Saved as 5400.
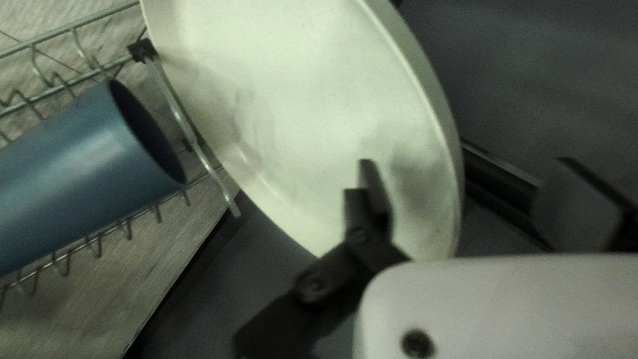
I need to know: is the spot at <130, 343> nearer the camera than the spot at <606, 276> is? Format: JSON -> {"value": false}
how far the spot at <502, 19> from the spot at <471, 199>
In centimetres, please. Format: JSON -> {"value_cm": 16.6}
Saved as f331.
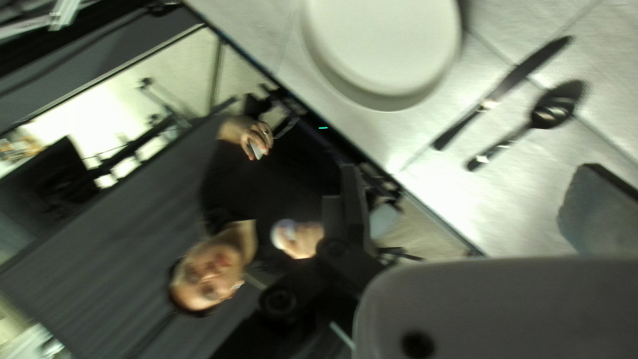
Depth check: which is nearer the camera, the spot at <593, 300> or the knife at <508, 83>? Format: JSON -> {"value": "spot at <593, 300>"}
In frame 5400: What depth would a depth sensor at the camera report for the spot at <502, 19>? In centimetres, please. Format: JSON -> {"value_cm": 32.2}
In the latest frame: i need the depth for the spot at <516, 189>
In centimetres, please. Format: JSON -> {"value_cm": 54.2}
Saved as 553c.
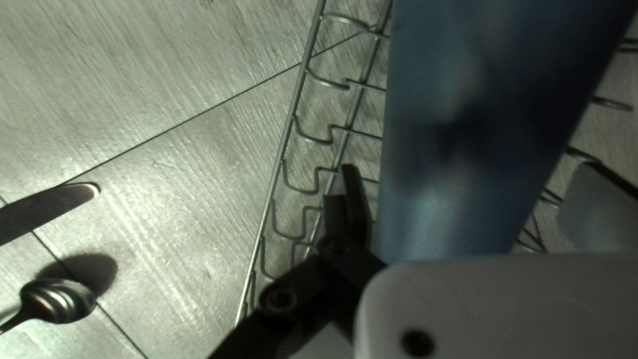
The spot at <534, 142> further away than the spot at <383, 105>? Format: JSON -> {"value": false}
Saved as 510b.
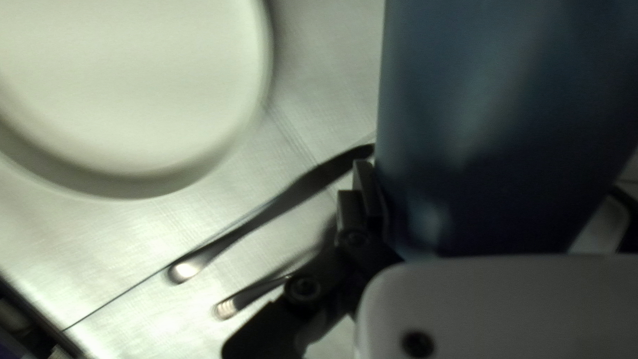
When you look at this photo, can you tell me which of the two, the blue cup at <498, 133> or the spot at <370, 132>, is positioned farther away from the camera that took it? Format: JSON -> {"value": "spot at <370, 132>"}
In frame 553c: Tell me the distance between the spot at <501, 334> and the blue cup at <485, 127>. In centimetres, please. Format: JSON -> {"value_cm": 8.7}
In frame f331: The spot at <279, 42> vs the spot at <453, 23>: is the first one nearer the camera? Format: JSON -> {"value": false}
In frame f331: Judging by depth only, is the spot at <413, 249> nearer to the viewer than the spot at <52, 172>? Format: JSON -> {"value": false}
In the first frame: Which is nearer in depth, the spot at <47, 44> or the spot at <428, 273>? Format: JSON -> {"value": "spot at <428, 273>"}
